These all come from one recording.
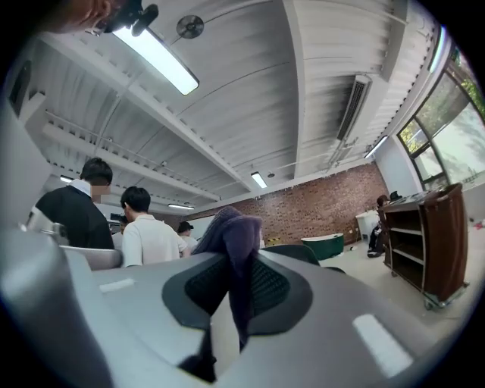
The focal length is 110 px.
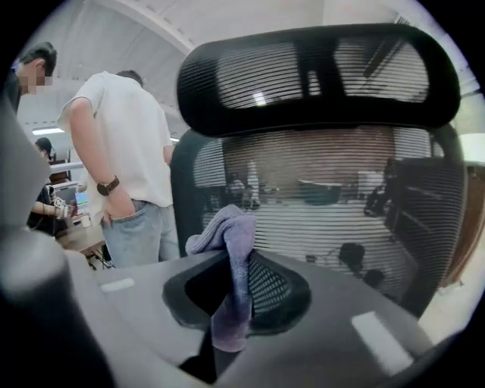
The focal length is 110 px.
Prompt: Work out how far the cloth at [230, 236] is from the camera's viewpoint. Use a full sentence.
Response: Along the camera's viewing axis, the cloth at [230, 236] is 3.5 inches out.

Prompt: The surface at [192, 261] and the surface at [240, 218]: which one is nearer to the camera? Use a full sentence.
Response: When the surface at [192, 261] and the surface at [240, 218] are compared by distance to the camera, the closer is the surface at [192, 261].

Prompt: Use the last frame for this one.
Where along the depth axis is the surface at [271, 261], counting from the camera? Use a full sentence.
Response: The surface at [271, 261] appears at a camera distance of 2.8 inches.

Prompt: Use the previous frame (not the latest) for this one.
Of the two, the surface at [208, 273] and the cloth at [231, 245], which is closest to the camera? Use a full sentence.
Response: Between the surface at [208, 273] and the cloth at [231, 245], the one more in the foreground is the surface at [208, 273].

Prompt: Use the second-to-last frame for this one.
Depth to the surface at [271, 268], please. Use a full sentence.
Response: The surface at [271, 268] appears at a camera distance of 2.6 inches.

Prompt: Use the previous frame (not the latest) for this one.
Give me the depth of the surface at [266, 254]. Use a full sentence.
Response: In camera coordinates, the surface at [266, 254] has a depth of 3.4 inches.

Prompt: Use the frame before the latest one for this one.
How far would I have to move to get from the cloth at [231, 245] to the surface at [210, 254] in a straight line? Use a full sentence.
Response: The estimated distance from the surface at [210, 254] to the cloth at [231, 245] is 0.7 inches.

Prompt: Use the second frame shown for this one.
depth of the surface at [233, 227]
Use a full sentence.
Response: The estimated depth of the surface at [233, 227] from the camera is 3.5 inches.

